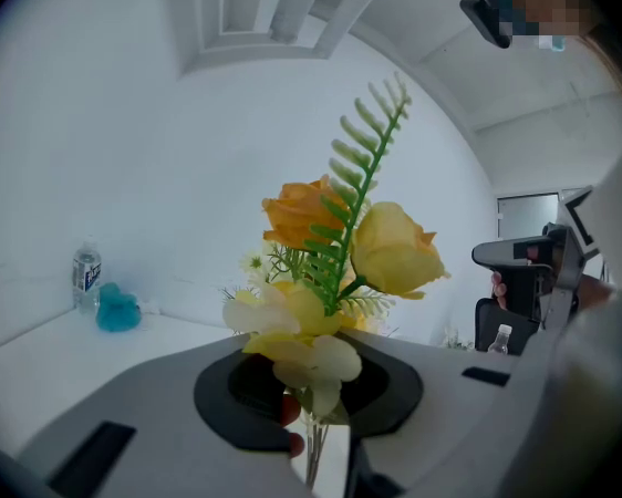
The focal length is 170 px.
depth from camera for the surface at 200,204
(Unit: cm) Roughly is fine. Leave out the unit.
42
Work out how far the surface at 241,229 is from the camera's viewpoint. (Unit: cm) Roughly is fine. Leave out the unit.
47
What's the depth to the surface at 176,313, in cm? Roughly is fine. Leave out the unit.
40
